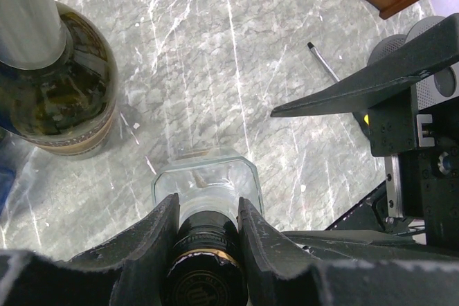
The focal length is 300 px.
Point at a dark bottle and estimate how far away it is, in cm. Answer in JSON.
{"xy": [205, 297], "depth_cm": 8.8}
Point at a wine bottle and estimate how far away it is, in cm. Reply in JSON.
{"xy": [37, 64], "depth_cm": 11.9}
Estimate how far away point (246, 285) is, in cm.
9.3
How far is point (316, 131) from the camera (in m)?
0.45
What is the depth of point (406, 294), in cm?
3.2
